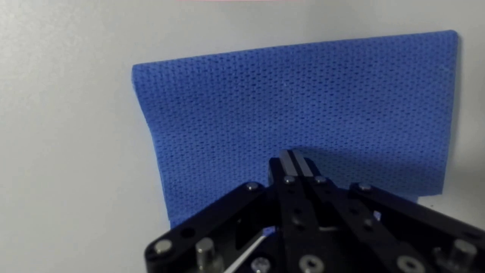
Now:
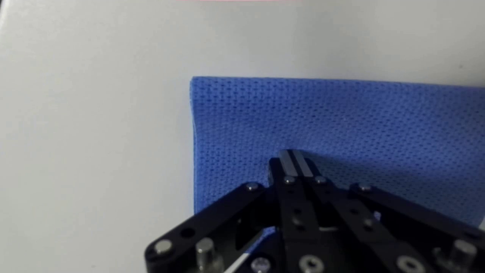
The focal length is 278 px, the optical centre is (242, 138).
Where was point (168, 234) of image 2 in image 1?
on the gripper
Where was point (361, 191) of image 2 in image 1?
on the gripper
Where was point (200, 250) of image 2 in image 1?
on the gripper
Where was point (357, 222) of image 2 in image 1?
on the gripper
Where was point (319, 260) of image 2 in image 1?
on the gripper
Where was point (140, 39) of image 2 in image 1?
out of view
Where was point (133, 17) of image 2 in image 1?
out of view
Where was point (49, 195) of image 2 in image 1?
out of view
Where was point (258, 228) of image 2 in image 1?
on the gripper
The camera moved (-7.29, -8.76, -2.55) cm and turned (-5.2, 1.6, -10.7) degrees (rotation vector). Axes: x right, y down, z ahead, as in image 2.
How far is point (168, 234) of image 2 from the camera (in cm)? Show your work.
Match in image 1: it moves with the camera, so can't triangulate
Depth ≈ 9.0 cm
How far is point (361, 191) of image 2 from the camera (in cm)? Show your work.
Match in image 1: it moves with the camera, so can't triangulate
Depth ≈ 12.4 cm
